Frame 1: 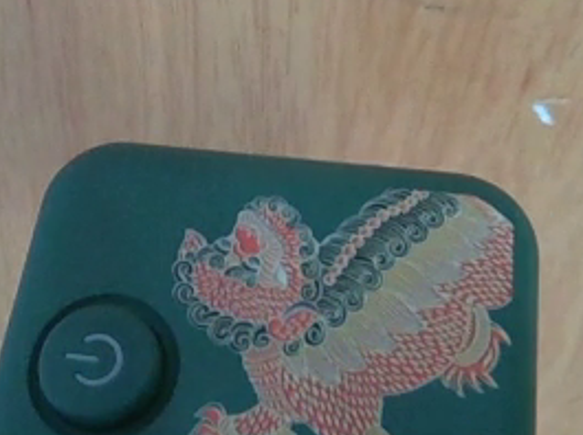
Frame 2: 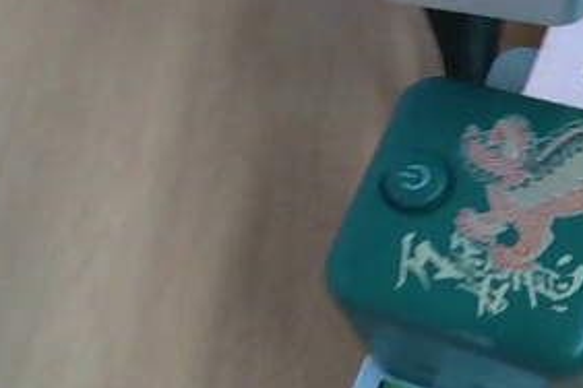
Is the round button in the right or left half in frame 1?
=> Left.
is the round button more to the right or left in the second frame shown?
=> Right.
